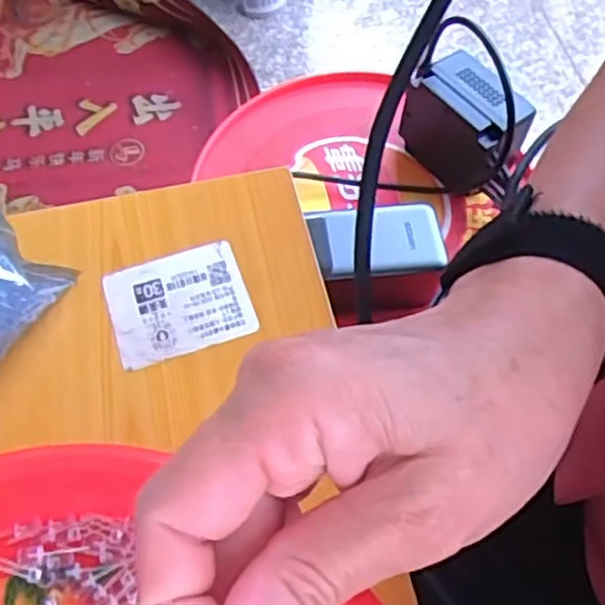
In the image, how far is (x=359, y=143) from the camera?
56.3 centimetres

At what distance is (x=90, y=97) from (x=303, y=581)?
1014mm

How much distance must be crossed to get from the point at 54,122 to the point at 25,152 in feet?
0.234

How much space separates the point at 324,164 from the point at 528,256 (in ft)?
1.175

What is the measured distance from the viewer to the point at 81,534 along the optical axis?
0.847 ft

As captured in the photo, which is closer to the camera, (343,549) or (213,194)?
(343,549)

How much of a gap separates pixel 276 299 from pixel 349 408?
0.153 meters

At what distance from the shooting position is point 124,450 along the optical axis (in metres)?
0.250

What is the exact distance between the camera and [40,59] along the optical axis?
1.057 metres

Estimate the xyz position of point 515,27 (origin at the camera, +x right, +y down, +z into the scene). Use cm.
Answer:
(35.2, -45.3, 115.1)

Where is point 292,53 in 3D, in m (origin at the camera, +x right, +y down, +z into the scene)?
(-0.016, -0.399, 1.099)

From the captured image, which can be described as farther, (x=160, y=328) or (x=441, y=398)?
(x=160, y=328)

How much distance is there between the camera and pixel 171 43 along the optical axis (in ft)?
3.593

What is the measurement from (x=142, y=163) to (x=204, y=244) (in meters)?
0.698

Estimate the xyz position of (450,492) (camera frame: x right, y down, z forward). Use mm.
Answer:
(33, 42, 167)

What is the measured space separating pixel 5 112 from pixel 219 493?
3.324 feet

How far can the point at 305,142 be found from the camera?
1.872 ft

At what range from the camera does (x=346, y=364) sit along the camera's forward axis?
167 mm

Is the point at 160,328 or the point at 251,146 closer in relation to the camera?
the point at 160,328

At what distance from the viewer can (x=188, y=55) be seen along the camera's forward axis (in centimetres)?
108.5

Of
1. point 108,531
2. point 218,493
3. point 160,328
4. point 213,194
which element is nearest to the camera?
point 218,493

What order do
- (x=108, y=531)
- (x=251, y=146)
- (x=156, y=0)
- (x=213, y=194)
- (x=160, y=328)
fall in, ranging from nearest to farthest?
(x=108, y=531), (x=160, y=328), (x=213, y=194), (x=251, y=146), (x=156, y=0)

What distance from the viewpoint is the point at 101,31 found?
1.105 meters
